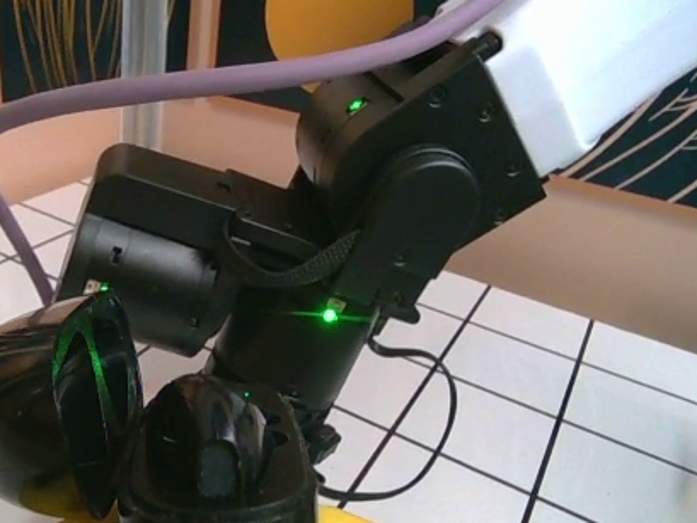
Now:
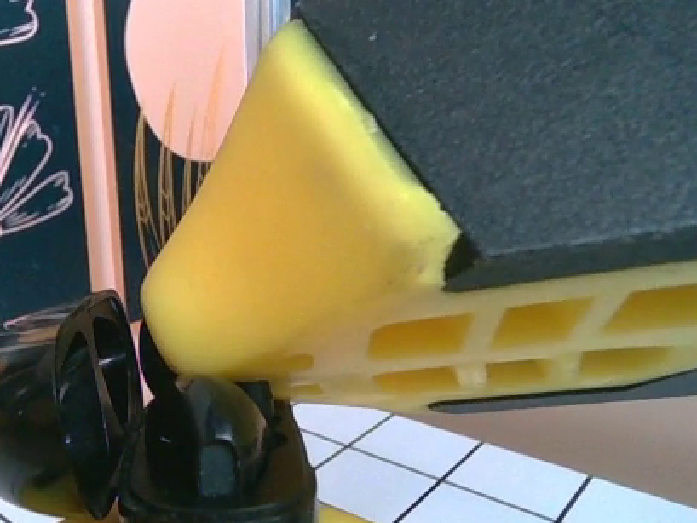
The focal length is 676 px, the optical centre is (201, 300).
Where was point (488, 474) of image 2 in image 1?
hidden
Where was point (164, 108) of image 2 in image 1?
out of view
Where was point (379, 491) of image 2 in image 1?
hidden
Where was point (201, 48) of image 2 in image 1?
out of view
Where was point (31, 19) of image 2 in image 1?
out of view
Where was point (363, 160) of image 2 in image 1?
out of view
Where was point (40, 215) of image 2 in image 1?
out of view
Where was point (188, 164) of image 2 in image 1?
out of view
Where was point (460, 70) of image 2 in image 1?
out of view
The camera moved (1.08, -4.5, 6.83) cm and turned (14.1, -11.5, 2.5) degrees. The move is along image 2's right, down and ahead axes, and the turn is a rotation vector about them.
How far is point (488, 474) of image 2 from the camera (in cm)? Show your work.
In image 1: hidden, so can't triangulate
Estimated depth ≈ 62.5 cm
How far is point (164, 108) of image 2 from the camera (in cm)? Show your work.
In image 1: out of view, so can't triangulate
Estimated depth ≈ 72.4 cm
